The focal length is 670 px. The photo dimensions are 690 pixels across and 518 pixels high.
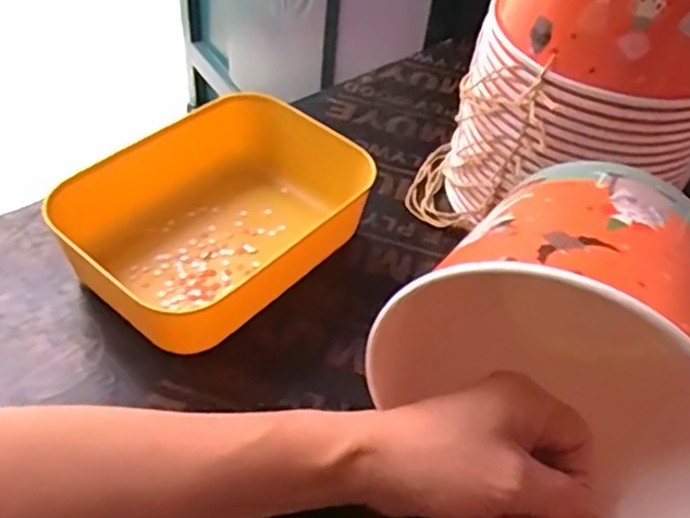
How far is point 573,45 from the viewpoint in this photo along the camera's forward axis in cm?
37.2

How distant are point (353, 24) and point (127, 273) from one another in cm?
55.9

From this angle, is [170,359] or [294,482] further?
[170,359]

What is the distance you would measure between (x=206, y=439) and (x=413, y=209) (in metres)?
0.270

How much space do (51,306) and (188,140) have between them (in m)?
0.147

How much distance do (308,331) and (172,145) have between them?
0.166 m

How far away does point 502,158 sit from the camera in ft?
1.449

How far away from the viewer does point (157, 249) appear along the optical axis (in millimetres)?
457

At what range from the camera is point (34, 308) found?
16.41 inches

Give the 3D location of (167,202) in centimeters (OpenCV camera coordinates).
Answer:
(-12.7, -4.0, 47.5)

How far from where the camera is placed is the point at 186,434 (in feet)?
0.977

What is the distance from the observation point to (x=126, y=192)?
452 mm

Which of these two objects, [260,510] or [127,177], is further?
[127,177]

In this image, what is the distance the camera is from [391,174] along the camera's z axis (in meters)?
0.544

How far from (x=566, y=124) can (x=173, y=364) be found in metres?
0.274

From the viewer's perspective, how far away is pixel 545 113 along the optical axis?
396mm

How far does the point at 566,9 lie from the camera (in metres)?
0.367

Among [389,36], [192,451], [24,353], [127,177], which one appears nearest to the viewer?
[192,451]

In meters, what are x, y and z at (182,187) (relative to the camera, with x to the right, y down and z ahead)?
(-0.118, -0.052, 0.483)

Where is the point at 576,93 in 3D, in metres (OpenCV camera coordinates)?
(0.134, -0.096, 0.386)

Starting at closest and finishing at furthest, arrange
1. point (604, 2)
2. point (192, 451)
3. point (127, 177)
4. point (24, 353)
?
point (192, 451), point (604, 2), point (24, 353), point (127, 177)

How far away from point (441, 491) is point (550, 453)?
0.208ft

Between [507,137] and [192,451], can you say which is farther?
[507,137]
